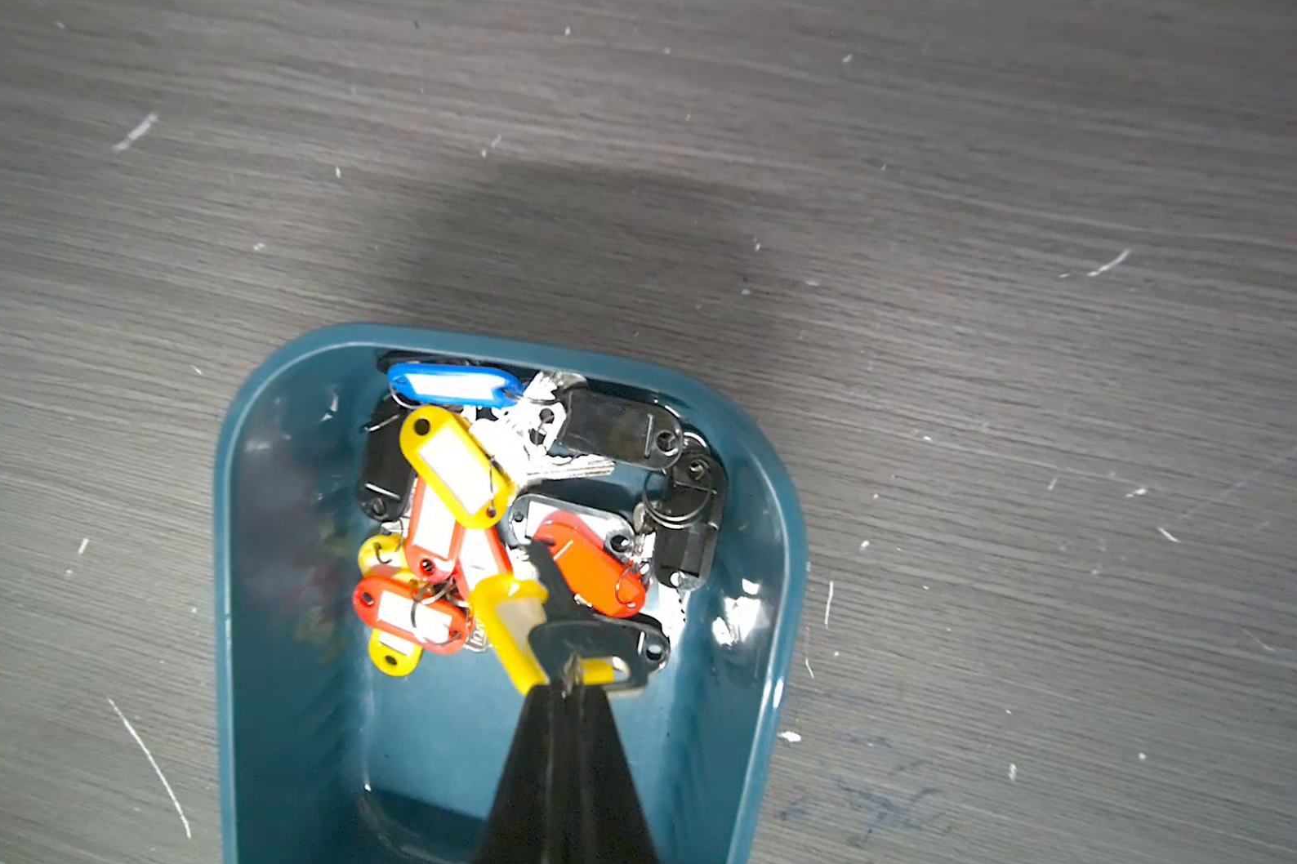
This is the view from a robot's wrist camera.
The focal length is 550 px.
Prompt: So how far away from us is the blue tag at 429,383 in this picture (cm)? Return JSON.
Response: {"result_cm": 18.0}

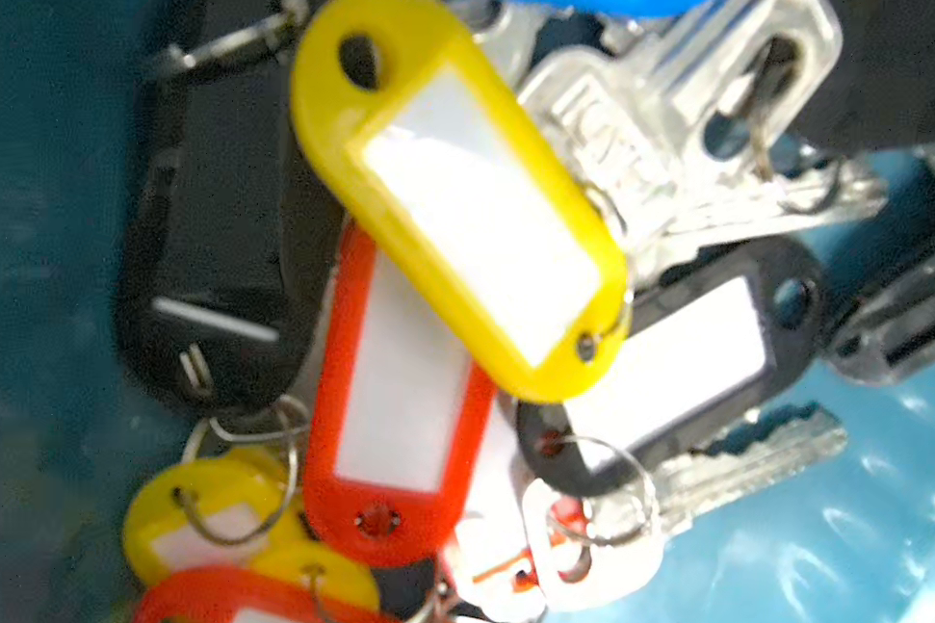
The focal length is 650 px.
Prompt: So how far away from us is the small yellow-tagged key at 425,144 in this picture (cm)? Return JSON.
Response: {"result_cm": 6.5}

